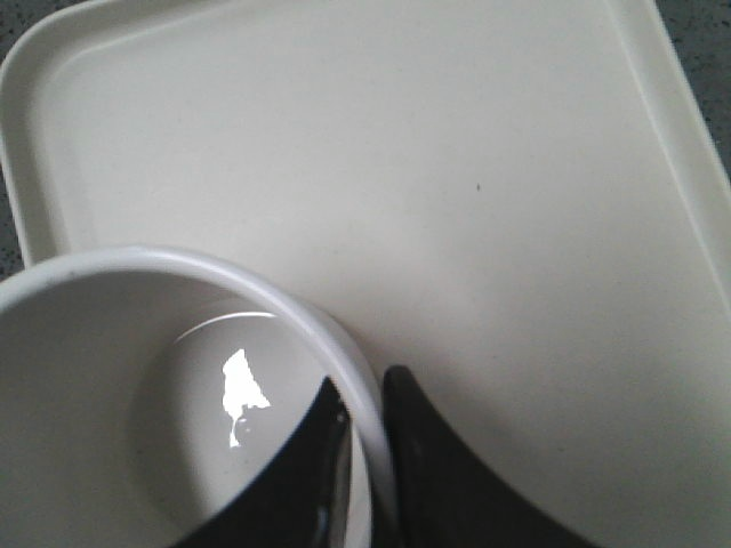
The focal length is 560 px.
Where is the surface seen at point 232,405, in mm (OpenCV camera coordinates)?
(-42, 47, 182)

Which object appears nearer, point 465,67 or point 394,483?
point 394,483

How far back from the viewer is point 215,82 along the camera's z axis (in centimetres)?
20.1

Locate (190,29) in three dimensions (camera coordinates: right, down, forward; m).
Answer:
(-0.062, -0.083, 0.204)

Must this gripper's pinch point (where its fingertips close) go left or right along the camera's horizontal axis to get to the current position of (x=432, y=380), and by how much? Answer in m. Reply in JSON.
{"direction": "right", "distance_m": 0.020}

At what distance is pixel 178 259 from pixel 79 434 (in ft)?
0.244

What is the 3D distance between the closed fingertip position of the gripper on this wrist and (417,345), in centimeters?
7.2

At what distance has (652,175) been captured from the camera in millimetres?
189

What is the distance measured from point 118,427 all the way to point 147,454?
14 millimetres

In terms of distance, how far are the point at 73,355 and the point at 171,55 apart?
117mm

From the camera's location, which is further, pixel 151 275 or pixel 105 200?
pixel 105 200

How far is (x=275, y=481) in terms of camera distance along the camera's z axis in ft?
0.248

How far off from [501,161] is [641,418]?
0.094 meters

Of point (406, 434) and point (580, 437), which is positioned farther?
point (580, 437)

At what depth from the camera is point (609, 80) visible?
194mm

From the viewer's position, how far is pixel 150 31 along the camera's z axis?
8.04 inches

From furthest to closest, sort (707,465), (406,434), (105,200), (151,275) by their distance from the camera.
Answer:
(105,200) → (707,465) → (151,275) → (406,434)

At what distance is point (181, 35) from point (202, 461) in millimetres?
148

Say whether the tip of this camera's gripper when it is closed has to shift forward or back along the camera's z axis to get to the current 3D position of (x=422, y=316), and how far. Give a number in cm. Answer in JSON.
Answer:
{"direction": "forward", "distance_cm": 7.1}

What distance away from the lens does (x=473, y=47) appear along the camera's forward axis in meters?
0.198

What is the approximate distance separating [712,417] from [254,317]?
0.149 m

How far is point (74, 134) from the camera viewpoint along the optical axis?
7.93 inches

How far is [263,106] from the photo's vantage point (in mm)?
199

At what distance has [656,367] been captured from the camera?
0.182 m

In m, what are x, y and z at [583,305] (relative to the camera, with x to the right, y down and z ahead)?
(0.073, 0.015, 0.185)

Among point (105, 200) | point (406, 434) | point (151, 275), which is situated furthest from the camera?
point (105, 200)

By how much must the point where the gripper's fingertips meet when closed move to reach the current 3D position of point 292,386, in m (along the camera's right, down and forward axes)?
(-0.025, 0.009, 0.066)
